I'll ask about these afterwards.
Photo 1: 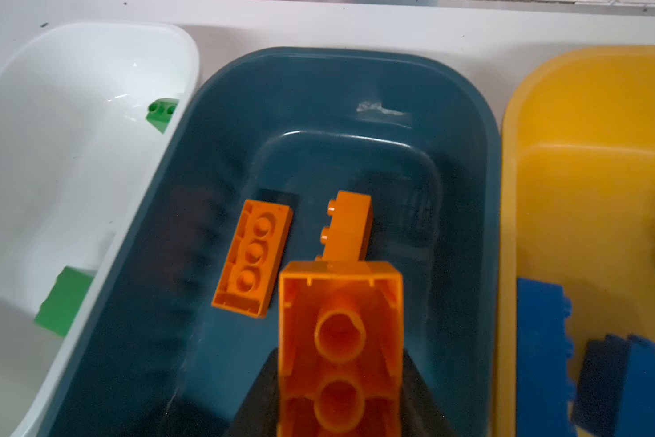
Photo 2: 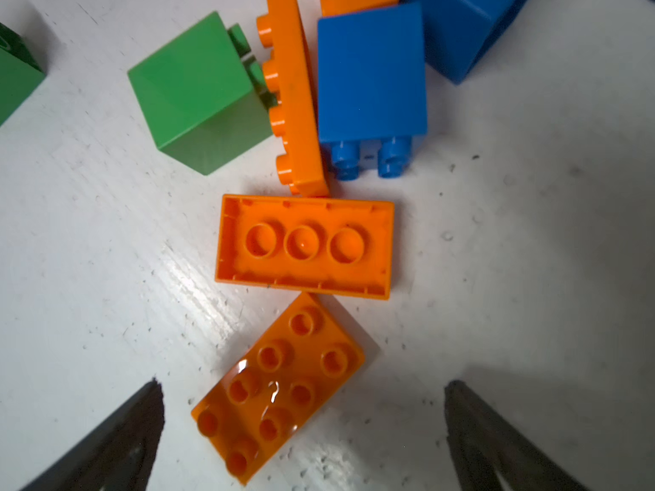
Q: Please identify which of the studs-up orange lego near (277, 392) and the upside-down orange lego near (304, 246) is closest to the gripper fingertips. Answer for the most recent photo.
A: My pick is the studs-up orange lego.
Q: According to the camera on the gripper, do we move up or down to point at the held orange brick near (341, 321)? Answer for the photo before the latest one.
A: The answer is up.
